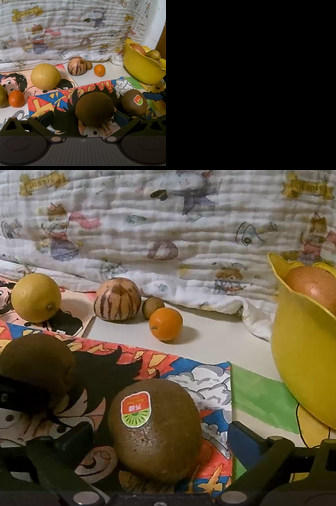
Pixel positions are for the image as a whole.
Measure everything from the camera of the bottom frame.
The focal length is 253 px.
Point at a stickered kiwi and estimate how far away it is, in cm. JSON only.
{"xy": [156, 431], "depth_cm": 12.9}
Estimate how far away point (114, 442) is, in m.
0.138
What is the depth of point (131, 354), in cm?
22.7
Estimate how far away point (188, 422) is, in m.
0.137
